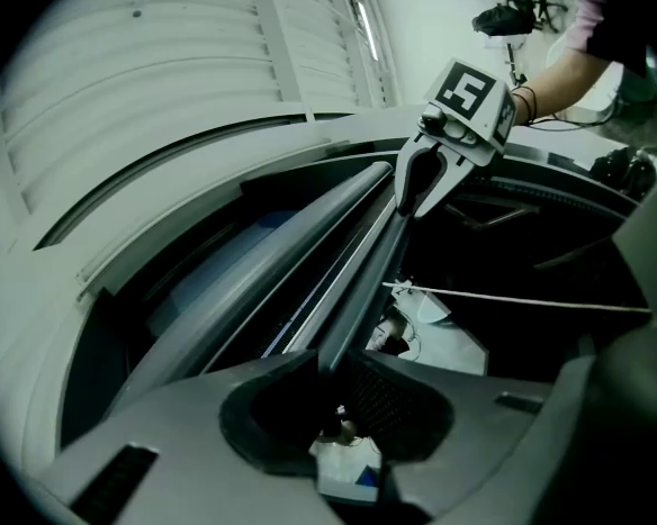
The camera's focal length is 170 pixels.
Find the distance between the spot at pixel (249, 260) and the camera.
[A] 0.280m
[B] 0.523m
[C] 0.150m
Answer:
C
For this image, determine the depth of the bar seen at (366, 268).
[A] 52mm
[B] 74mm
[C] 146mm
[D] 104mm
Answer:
C
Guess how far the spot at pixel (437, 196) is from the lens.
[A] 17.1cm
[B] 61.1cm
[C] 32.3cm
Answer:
A
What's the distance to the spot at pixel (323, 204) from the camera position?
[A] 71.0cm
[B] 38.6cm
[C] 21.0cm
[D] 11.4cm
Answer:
C
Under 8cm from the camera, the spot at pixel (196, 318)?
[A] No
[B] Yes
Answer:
A
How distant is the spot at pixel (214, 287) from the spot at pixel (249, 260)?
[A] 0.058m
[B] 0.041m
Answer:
B
